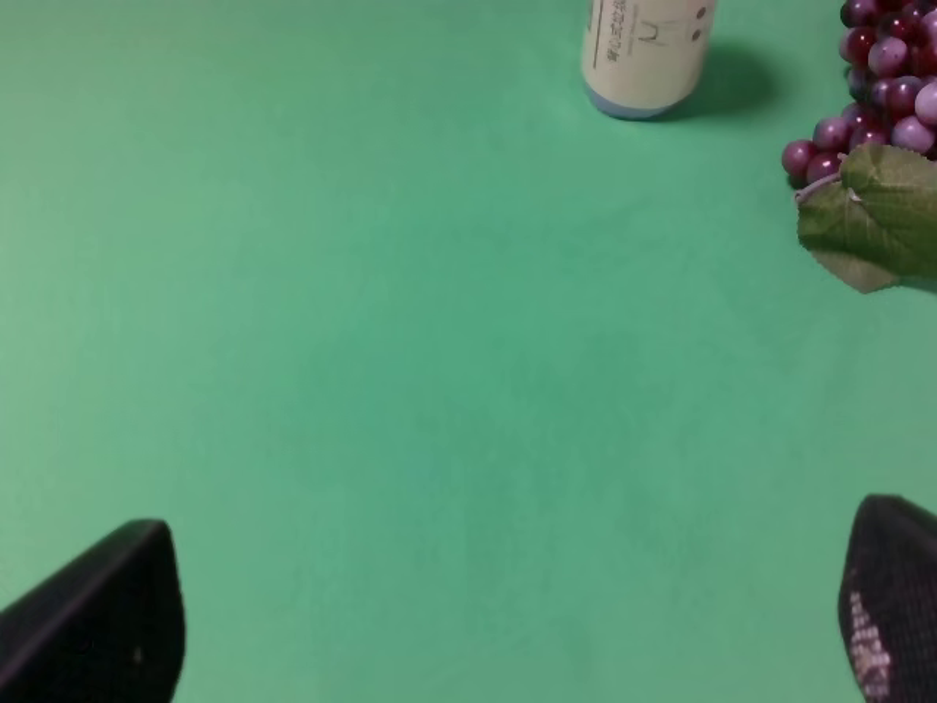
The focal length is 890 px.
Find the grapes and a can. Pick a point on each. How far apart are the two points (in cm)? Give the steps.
Grapes: pixel (879, 138), depth ≈ 39.0 cm
Can: pixel (644, 51), depth ≈ 41.5 cm
Offset in the image plane ≈ 10.7 cm
Depth offset = 41.5 − 39.0 = 2.5 cm
Straight-line distance = √(offset in the image plane² + depth offset²) = √(10.7² + 2.5²) = 11.0 cm
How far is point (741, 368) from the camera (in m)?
0.384
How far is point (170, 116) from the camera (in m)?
0.467
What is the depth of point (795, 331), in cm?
39.3
